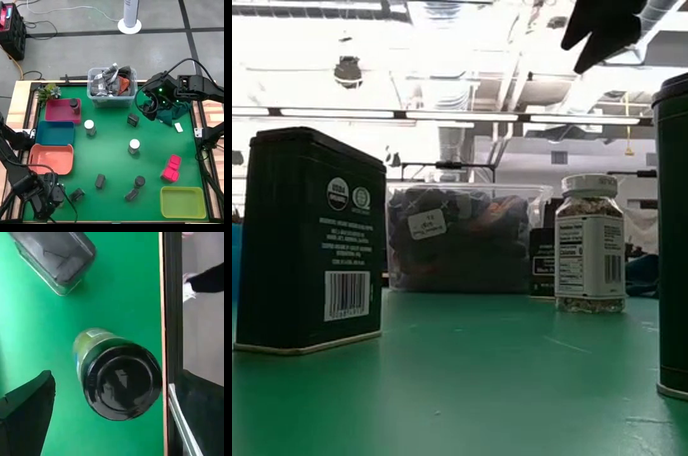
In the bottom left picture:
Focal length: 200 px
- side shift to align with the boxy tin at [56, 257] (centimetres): 3 to the left
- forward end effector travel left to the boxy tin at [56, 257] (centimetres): 2
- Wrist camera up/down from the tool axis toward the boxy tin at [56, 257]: up
